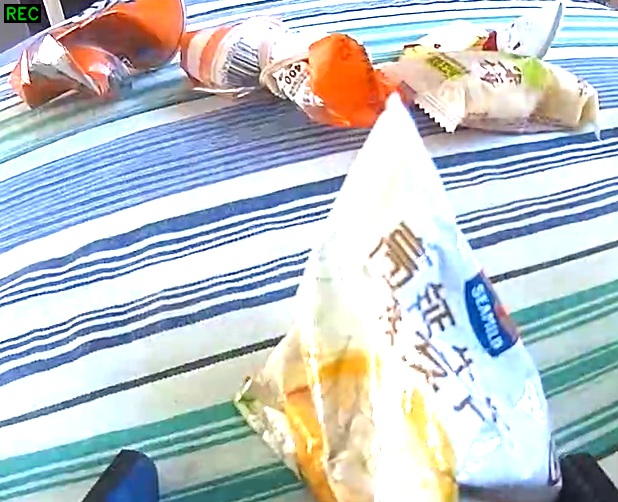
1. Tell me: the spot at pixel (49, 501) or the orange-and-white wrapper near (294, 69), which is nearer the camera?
Should be the spot at pixel (49, 501).
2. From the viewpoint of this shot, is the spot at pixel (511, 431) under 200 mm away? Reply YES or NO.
YES
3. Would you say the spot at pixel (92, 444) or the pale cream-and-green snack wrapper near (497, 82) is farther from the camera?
Probably the pale cream-and-green snack wrapper near (497, 82).
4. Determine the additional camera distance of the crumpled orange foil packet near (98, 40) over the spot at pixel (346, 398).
It's 114 mm deeper.
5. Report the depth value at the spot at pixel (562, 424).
112 mm from the camera.
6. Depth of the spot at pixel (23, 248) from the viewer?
171 mm or so.
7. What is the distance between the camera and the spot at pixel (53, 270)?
I'd say 159 mm.
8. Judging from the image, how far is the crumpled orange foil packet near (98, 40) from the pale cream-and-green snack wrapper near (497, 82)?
~164 mm
